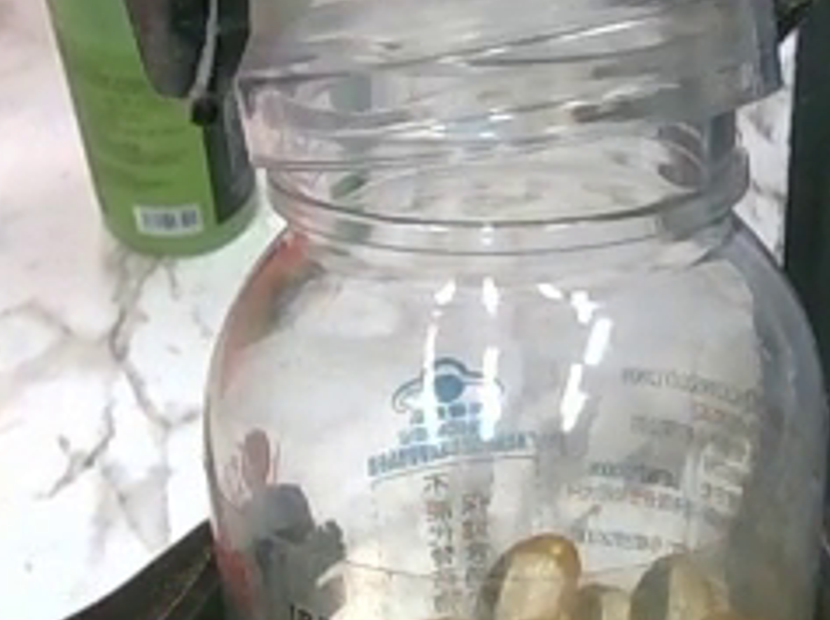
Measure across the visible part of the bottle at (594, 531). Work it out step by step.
Real size ≈ 4.6 cm
Edges: (222, 567), (818, 510)
Size in pixels = √((818 − 222)² + (567 − 510)²) = 599 px
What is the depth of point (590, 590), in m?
0.095
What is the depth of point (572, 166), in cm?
8.8
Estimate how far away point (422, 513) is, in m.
0.093
